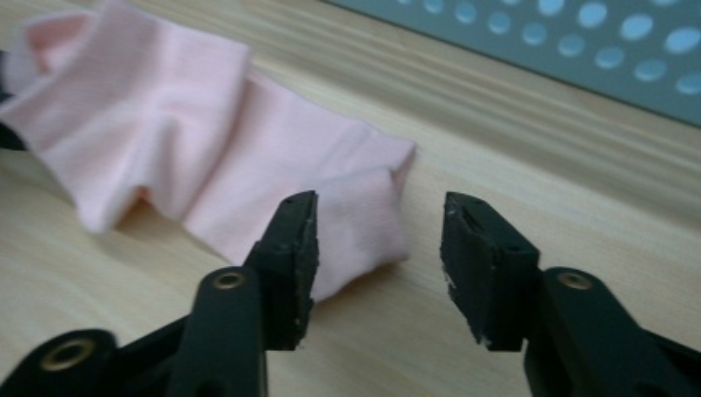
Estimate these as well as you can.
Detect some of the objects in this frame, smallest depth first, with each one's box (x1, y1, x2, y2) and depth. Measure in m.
- gray perforated metal panel: [331, 0, 701, 126]; 0.134 m
- pink cloth: [0, 0, 413, 299]; 0.151 m

